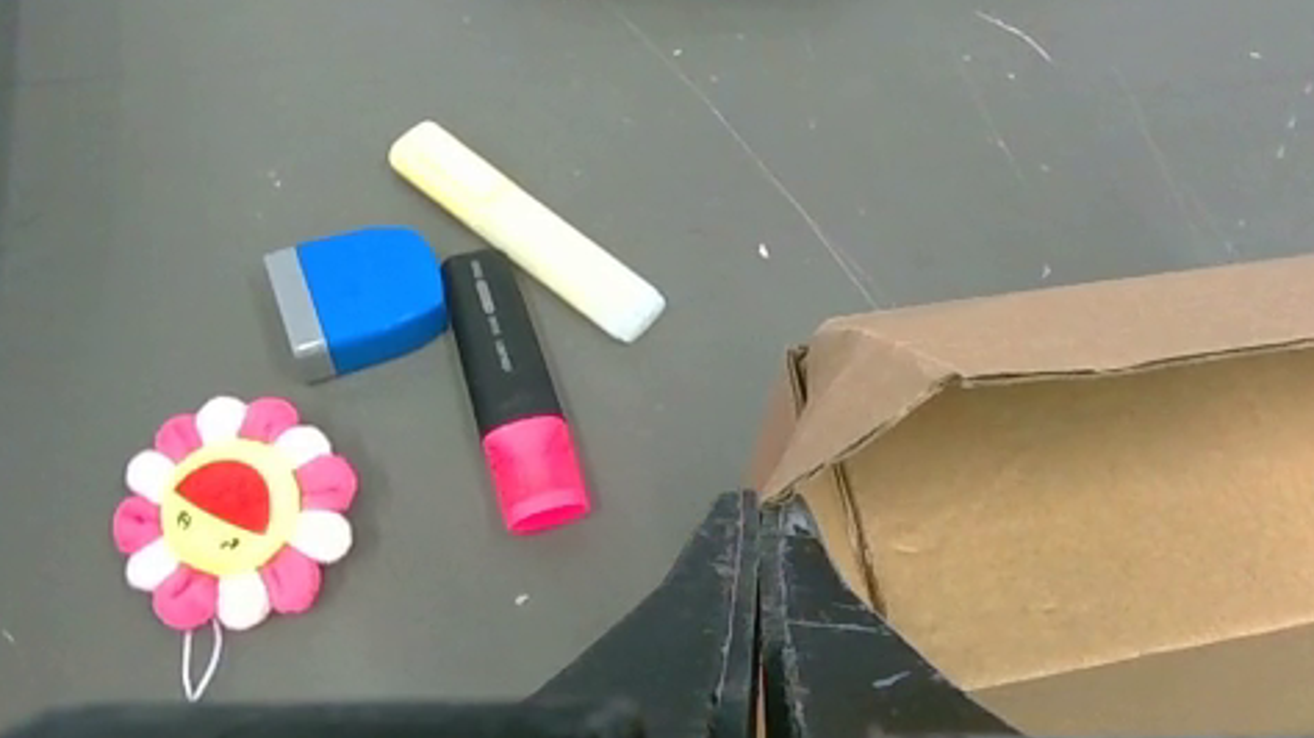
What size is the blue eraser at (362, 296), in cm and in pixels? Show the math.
True size ~ 5.1 cm
Edges: (284, 320), (438, 275)
Size in pixels = sqrt((438 - 284)**2 + (320 - 275)**2) = 160 px
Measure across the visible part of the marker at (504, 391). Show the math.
True size ~ 2.7 cm
Edges: (469, 401), (549, 379)
Size in pixels = sqrt((549 - 469)**2 + (401 - 379)**2) = 83 px
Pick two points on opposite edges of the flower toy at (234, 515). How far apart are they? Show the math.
True size ~ 6.4 cm
Edges: (144, 590), (324, 442)
Size in pixels = sqrt((324 - 144)**2 + (590 - 442)**2) = 233 px
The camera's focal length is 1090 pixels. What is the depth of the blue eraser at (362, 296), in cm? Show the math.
Distance = focal length * true size / size in pixels = 1090 * 5.1 / 160 = 34.7 cm
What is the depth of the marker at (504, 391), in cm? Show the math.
Distance = focal length * true size / size in pixels = 1090 * 2.7 / 83 = 35.5 cm
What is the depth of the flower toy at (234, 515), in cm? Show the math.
Distance = focal length * true size / size in pixels = 1090 * 6.4 / 233 = 29.9 cm
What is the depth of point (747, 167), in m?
0.433
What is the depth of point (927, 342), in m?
0.149
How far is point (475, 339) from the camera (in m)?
0.361
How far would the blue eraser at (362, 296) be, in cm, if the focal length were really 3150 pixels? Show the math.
Distance = focal length * true size / size in pixels = 3150 * 5.1 / 160 = 100.4 cm
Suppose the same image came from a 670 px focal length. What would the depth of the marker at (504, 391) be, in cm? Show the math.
Distance = focal length * true size / size in pixels = 670 * 2.7 / 83 = 21.8 cm
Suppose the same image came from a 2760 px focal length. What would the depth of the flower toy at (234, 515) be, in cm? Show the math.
Distance = focal length * true size / size in pixels = 2760 * 6.4 / 233 = 75.8 cm
